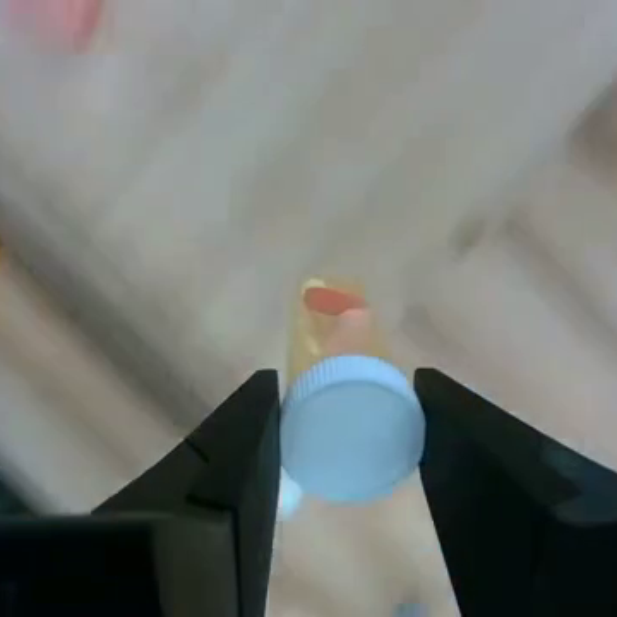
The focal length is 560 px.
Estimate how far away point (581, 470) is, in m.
0.068
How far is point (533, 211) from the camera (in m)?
0.334
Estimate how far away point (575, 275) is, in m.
0.338
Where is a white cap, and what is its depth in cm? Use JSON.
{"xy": [353, 417], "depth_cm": 9.6}
